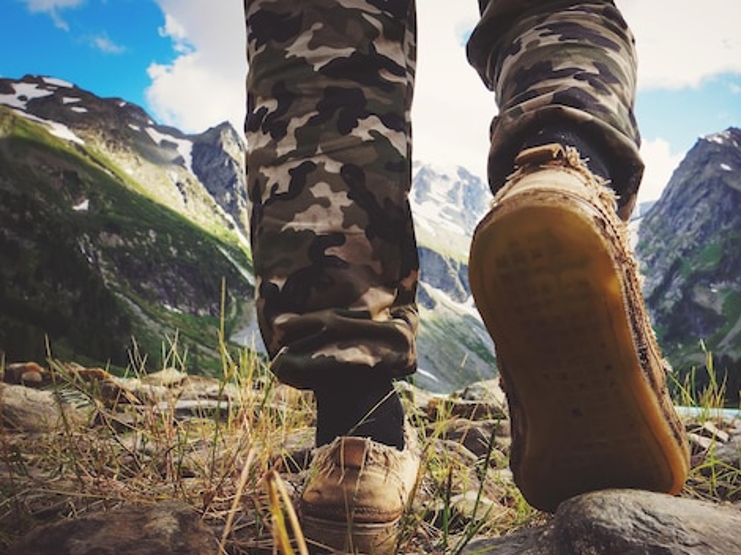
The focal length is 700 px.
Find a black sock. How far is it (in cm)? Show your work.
Position in the image: (360, 410)
Edges: (317, 404), (404, 417)
Size in the image = √((404 − 317)² + (417 − 404)²) = 88 px
Physical size ≈ 8.4 cm
Depth = focal length × physical size / size in the image = 700 × 8.4 / 88 = 66.8 cm
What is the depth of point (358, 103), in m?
0.688
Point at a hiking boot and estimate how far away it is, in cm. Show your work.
Position in the image: (574, 336)
Edges: (527, 150), (609, 487)
Size in the image = √((609 − 527)² + (487 − 150)²) = 347 px
Physical size ≈ 29.3 cm
Depth = focal length × physical size / size in the image = 700 × 29.3 / 347 = 59.1 cm
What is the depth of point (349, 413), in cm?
66.6
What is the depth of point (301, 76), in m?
0.687
